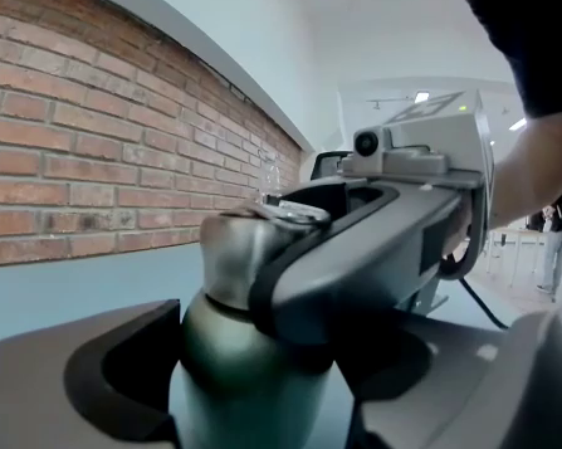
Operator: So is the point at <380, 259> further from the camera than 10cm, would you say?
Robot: no
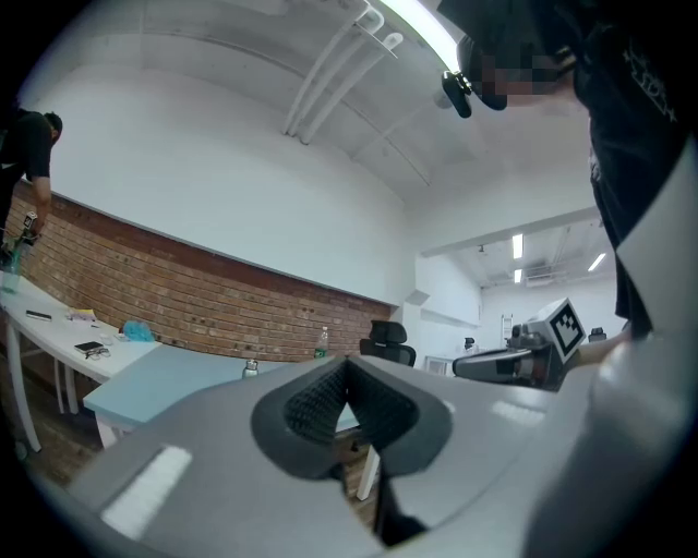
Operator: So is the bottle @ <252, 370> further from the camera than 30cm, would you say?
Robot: yes
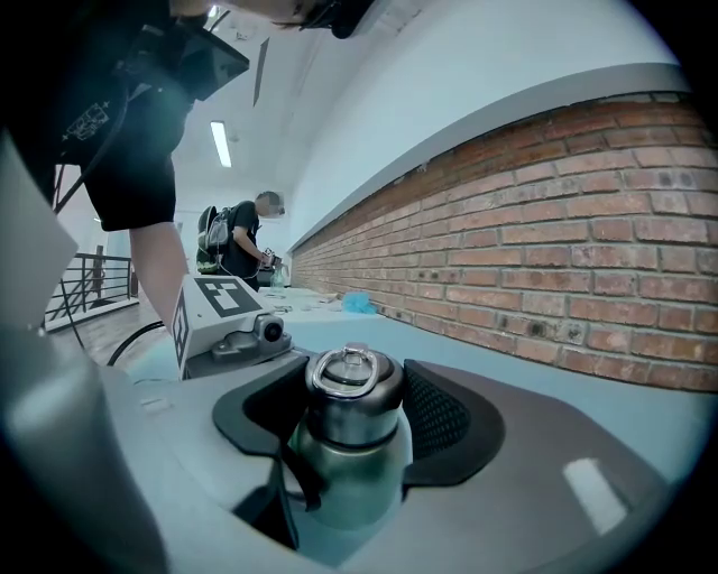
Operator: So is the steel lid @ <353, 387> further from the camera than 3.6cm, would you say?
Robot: yes
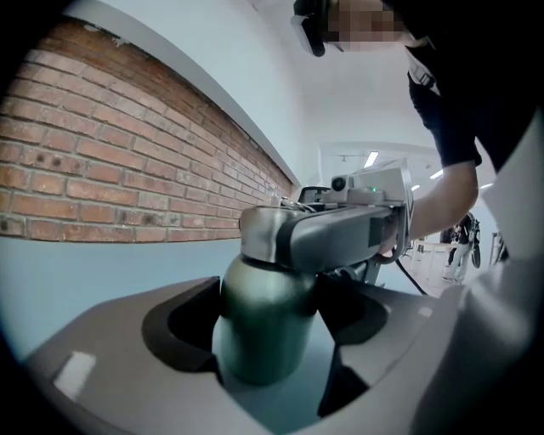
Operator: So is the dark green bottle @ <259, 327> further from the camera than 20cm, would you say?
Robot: no
